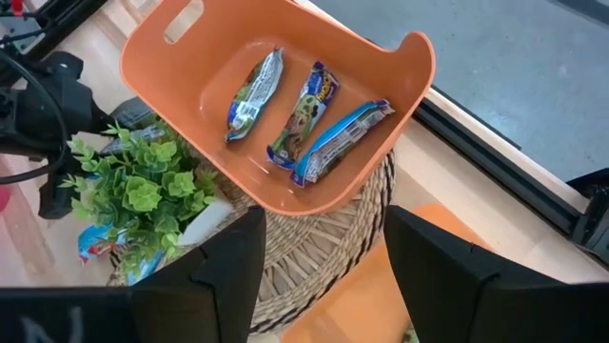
pre-approach TCP alignment for the orange bin seen at (403,80): right by 8.4cm, up by 3.2cm
remaining stroke from the jaw tips to the orange bin seen at (403,80): 20.6cm
